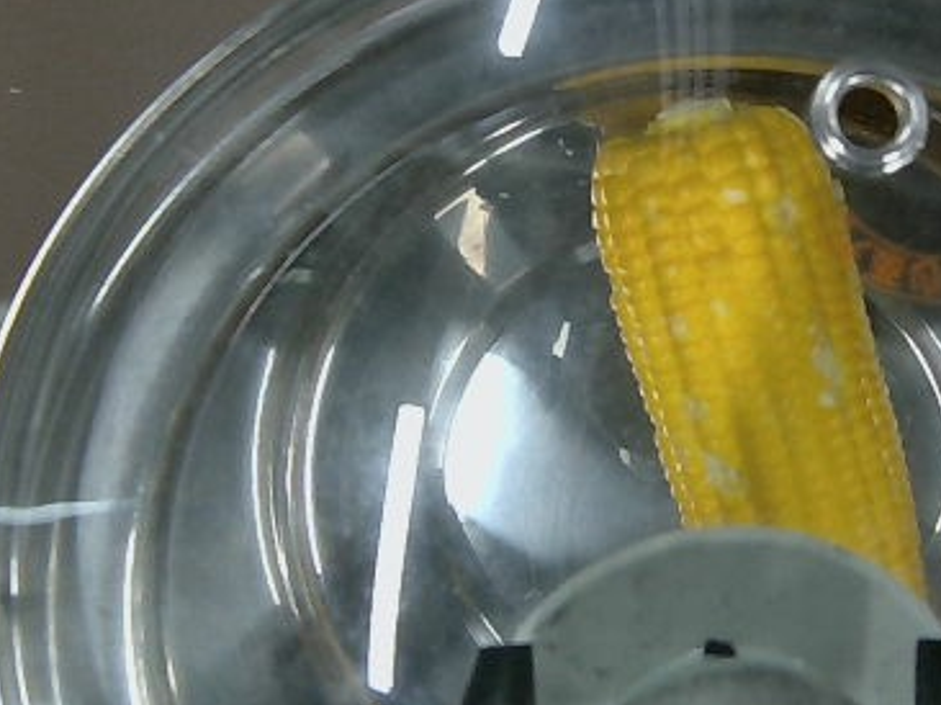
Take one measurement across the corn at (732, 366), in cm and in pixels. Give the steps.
Physical size ≈ 4.8 cm
Endpoints: (641, 389), (871, 332)
Size in the image = √((871 − 641)² + (389 − 332)²) = 237 px
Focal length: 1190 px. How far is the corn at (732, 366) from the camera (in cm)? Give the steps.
Distance from the camera = focal length × physical size ÷ size in the image = 1190 × 4.8 ÷ 237 = 24.1 cm
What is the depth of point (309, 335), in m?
0.252
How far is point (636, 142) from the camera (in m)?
0.234
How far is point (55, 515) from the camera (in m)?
0.199
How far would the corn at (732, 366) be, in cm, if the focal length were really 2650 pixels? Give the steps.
Distance from the camera = focal length × physical size ÷ size in the image = 2650 × 4.8 ÷ 237 = 53.7 cm
